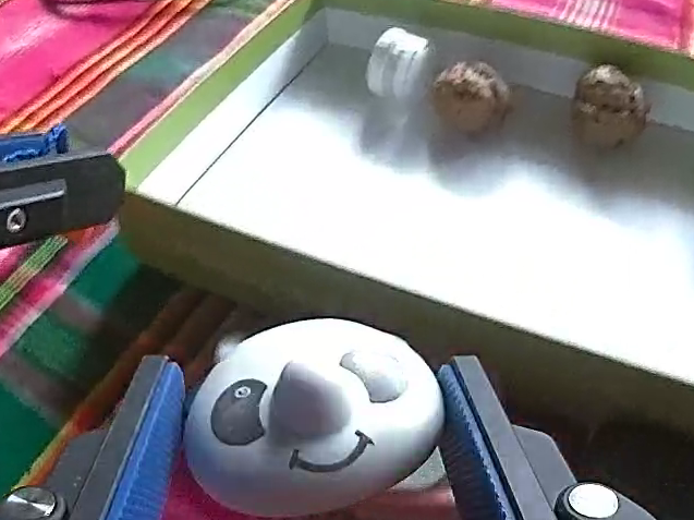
From where the picture was taken, the smooth white egg-shaped panda toy located at <309, 415> is about 0.100 metres away.
The width across the smooth white egg-shaped panda toy located at <309, 415> works out to 0.044 metres.
